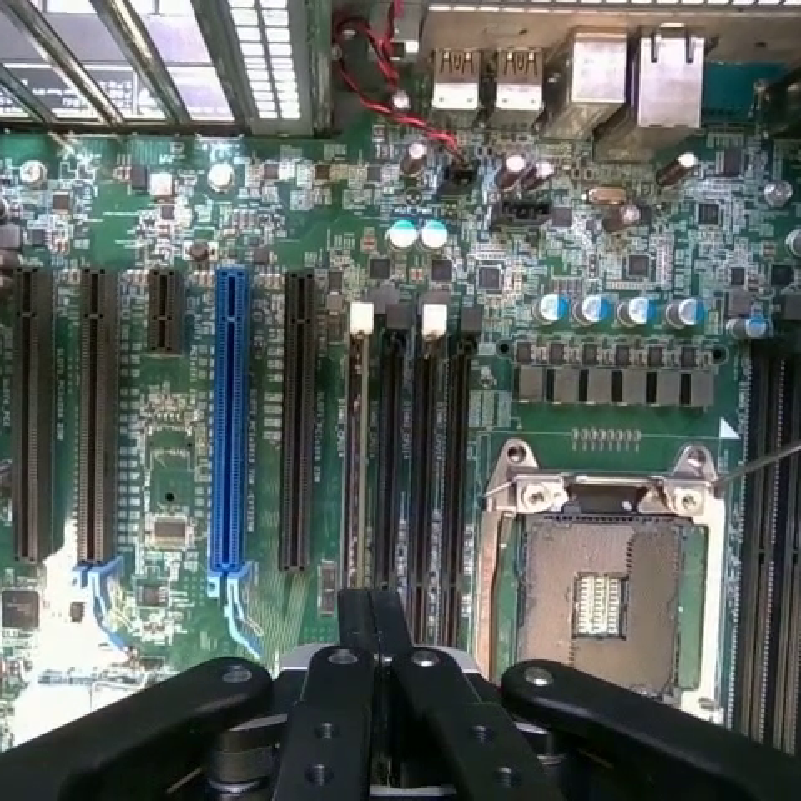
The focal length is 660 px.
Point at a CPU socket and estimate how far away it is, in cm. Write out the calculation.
Position in the image: (606, 576)
Edges: (477, 572), (722, 583)
Size in pixels = √((722 − 477)² + (583 − 572)²) = 245 px
Real size ≈ 7.7 cm
Distance = focal length × real size ÷ size in pixels = 660 × 7.7 ÷ 245 = 20.7 cm
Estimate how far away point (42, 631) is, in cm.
20.8
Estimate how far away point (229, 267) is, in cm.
19.8
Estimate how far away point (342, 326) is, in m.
0.203
